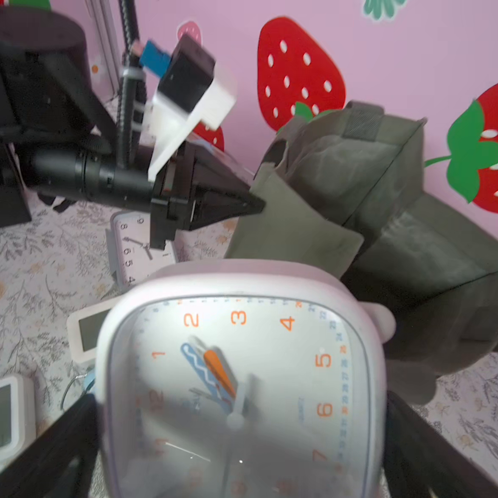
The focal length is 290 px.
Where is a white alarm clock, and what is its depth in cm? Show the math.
Position in the image: (240, 367)
Endpoints: (96, 384), (385, 384)
Apparent span = 385 - 96 = 289 px
Real span ≈ 8.7 cm
Depth = focal length * real span / apparent span = 290 * 8.7 / 289 = 8.7 cm
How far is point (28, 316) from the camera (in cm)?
43.7
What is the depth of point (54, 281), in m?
0.471
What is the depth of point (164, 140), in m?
0.214
